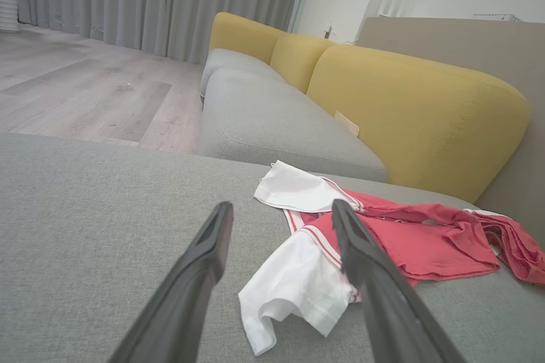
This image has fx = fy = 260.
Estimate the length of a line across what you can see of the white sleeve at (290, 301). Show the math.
Actual size ≈ 9.6 cm
Opposite edges: (248, 339), (333, 264)
Size in pixels = √((333 - 248)² + (339 - 264)²) = 113 px
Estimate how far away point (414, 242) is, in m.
0.34
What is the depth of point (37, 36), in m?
2.35
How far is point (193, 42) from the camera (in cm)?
324.4
